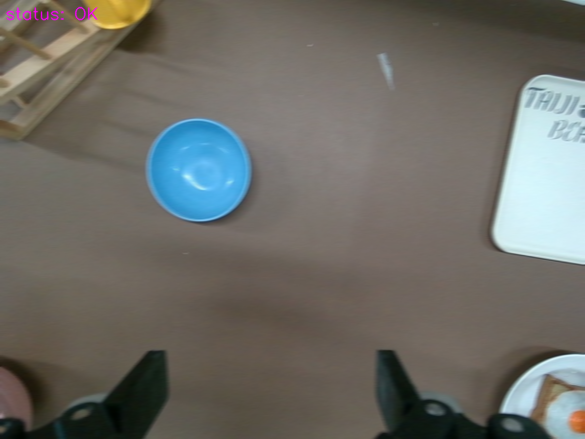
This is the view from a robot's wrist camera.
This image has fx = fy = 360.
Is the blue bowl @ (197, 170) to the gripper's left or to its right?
The blue bowl @ (197, 170) lies to the gripper's left.
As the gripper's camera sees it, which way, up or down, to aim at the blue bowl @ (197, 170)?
For the jaws to point directly at the blue bowl @ (197, 170), the camera frame direction is up.
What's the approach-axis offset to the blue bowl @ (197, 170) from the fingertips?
Looking down the gripper's axis, the fingertips are behind the blue bowl @ (197, 170) by 13.7 in.
